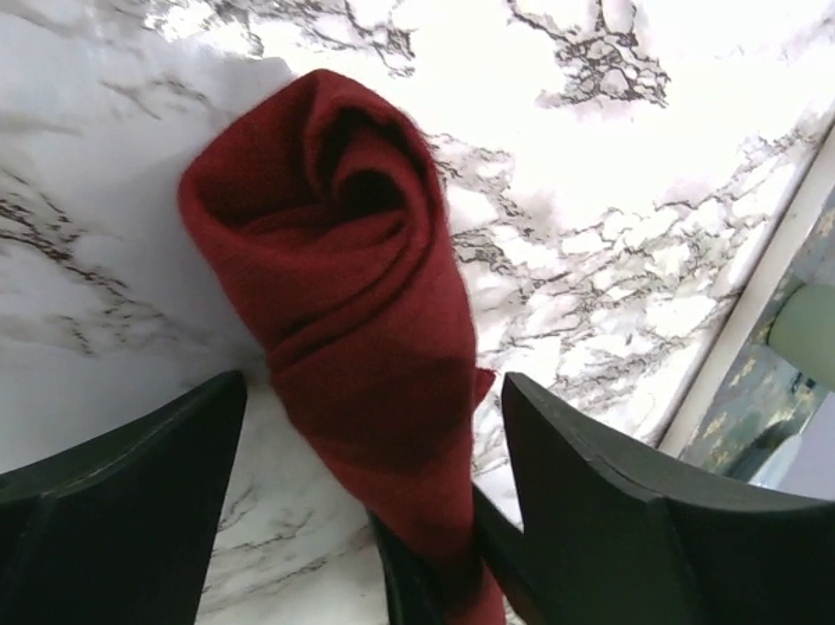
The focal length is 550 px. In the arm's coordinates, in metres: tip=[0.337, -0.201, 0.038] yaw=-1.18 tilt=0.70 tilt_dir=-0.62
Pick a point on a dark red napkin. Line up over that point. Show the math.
Dark red napkin: at (314, 210)
Where the gripper would land: (370, 386)
Gap right in the picture ≈ -0.007 m
Gap up in the picture ≈ 0.048 m
Picture right, in the arm's axes = (cos(yaw), sin(yaw)) = (cos(-1.18), sin(-1.18)) = (0.381, -0.925)
Picture up, in the arm's axes = (-sin(yaw), cos(yaw)) = (0.925, 0.381)
Move = gap right × picture right + gap up × picture up = -0.007 × (0.381, -0.925) + 0.048 × (0.925, 0.381) = (0.042, 0.025) m
New position = tip + move = (0.337, -0.201) + (0.042, 0.025) = (0.379, -0.176) m
Length of the move = √(0.042² + 0.025²) = 0.049 m
Already lined up (within 0.02 m)? 0.049 ≥ 0.02, so no
